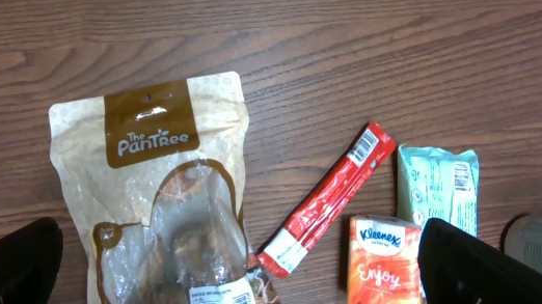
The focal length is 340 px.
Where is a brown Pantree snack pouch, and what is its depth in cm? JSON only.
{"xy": [162, 189], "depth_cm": 25.5}
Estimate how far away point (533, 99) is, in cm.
33.9
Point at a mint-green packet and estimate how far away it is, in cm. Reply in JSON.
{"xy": [437, 180], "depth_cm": 29.5}
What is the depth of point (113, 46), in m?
0.28
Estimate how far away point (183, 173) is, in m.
0.26
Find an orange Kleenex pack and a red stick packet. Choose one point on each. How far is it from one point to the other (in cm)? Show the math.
Orange Kleenex pack: pixel (385, 263), depth ≈ 26.5 cm
Red stick packet: pixel (333, 194), depth ≈ 29.1 cm
Offset across the image ≈ 6.0 cm
Depth offset = 29.1 − 26.5 = 2.6 cm
Straight-line distance = √(offset across the image² + depth offset²) = √(6.0² + 2.6²) = 6.5 cm
